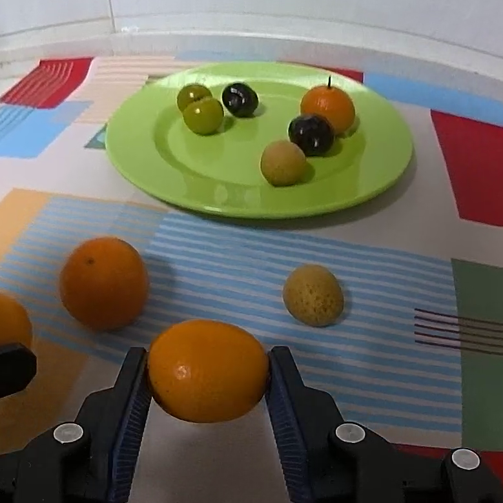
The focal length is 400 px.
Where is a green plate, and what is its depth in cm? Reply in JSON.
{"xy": [186, 169], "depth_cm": 25.2}
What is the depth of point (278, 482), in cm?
12.9
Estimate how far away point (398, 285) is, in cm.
18.7
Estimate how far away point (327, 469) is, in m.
0.070
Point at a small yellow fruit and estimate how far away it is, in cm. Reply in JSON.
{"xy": [311, 292], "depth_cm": 16.3}
